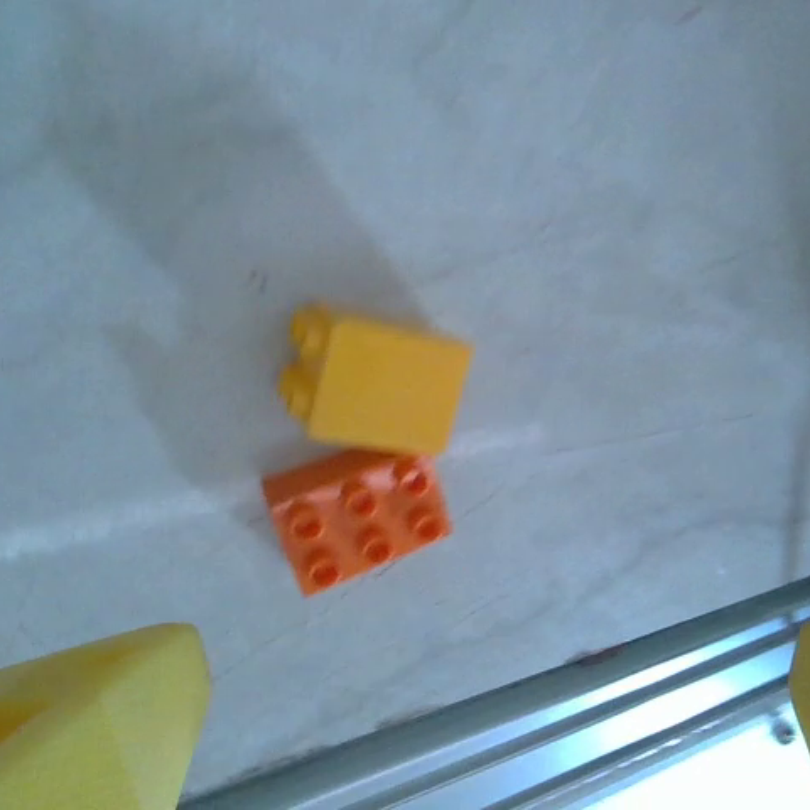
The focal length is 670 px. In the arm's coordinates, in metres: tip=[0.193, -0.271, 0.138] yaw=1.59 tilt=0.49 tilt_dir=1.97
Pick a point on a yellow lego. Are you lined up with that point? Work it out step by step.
Yellow lego: at (370, 383)
Spot straight below the gripper: (313, 427)
Offset right in the picture ≈ 0.009 m
Offset up in the picture ≈ 0.019 m
Picture right, in the arm's axes = (cos(yaw), sin(yaw)) = (cos(1.59), sin(1.59)) = (-0.019, 1.000)
Picture up, in the arm's axes = (-sin(yaw), cos(yaw)) = (-1.000, -0.019)
Move = offset right × picture right + offset up × picture up = 0.009 × (-0.019, 1.000) + 0.019 × (-1.000, -0.019) = (-0.019, 0.009) m
Goal = tip + move = (0.193, -0.271) + (-0.019, 0.009) = (0.174, -0.262) m
Length of the move = √((-0.019)² + 0.009²) = 0.021 m
Lined up (within 0.02 m)? 0.021 ≥ 0.02, so no
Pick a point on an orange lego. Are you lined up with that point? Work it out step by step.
Orange lego: at (355, 510)
Spot straight below the gripper: (313, 427)
Offset right in the picture ≈ 0.007 m
Offset up in the picture ≈ -0.021 m
Picture right, in the arm's axes = (cos(yaw), sin(yaw)) = (cos(1.59), sin(1.59)) = (-0.019, 1.000)
Picture up, in the arm's axes = (-sin(yaw), cos(yaw)) = (-1.000, -0.019)
Move = offset right × picture right + offset up × picture up = 0.007 × (-0.019, 1.000) + (-0.021) × (-1.000, -0.019) = (0.021, 0.007) m
Goal = tip + move = (0.193, -0.271) + (0.021, 0.007) = (0.214, -0.264) m
Length of the move = √(0.021² + 0.007²) = 0.022 m
Lined up (within 0.02 m)? 0.022 ≥ 0.02, so no
